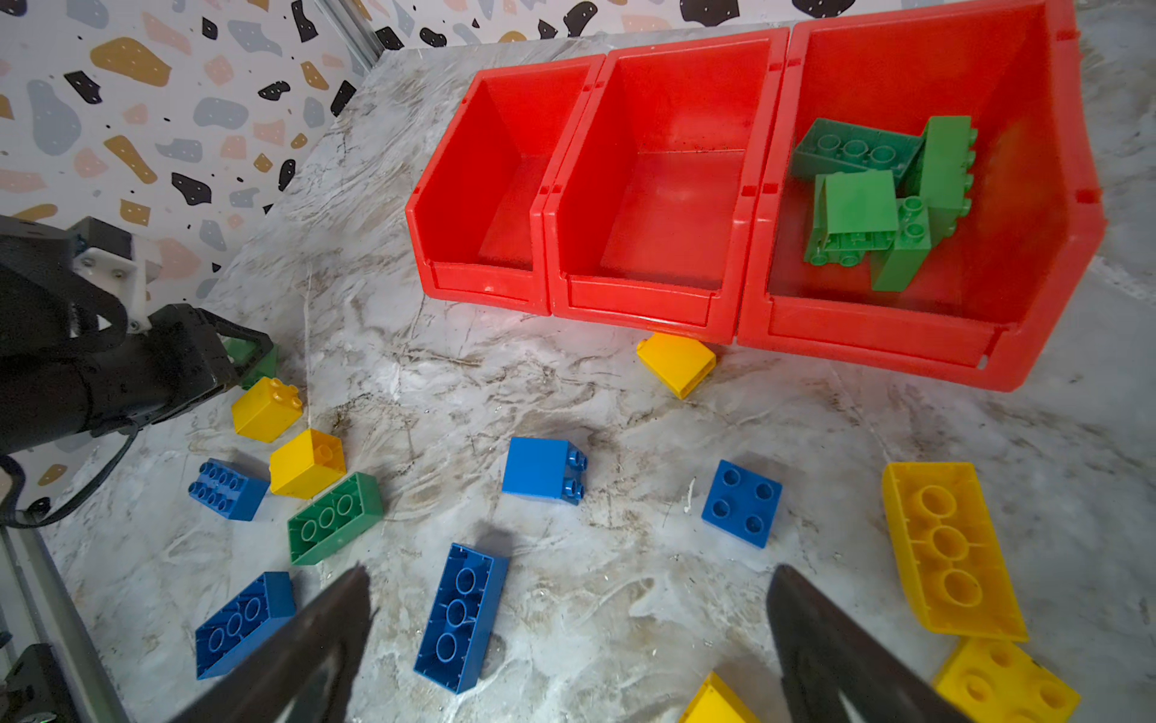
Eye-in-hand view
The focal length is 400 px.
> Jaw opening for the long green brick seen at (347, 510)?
I'd put it at 4.0 centimeters.
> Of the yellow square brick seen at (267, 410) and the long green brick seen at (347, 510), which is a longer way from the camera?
Probably the yellow square brick.
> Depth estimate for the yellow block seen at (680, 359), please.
Its depth is about 25.2 centimeters.
